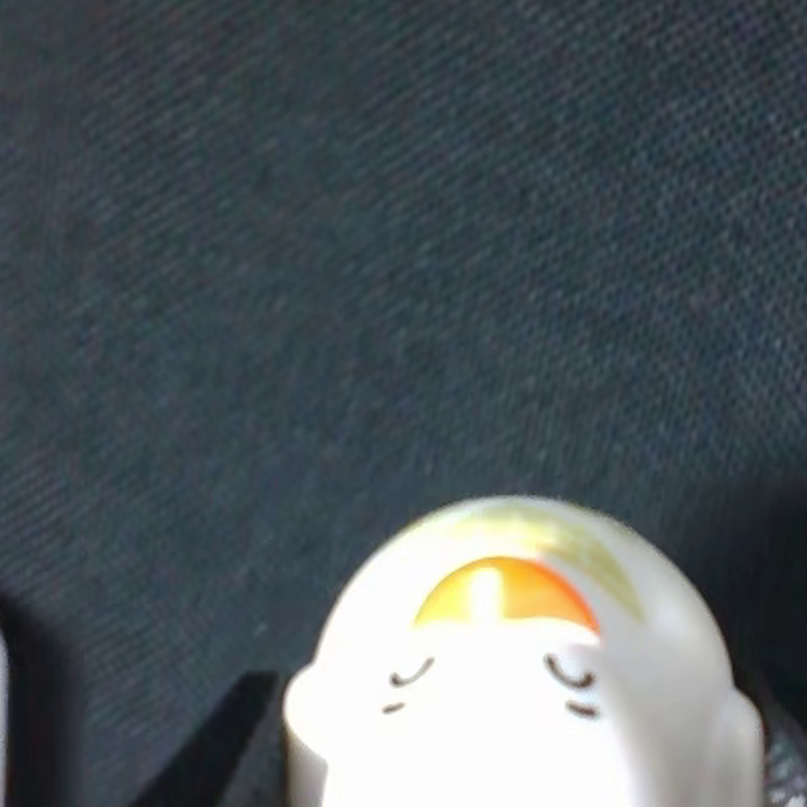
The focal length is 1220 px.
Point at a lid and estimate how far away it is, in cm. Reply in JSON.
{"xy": [522, 733], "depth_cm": 9.1}
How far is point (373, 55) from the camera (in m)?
0.19
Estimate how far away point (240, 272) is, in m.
0.19
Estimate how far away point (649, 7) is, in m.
0.18
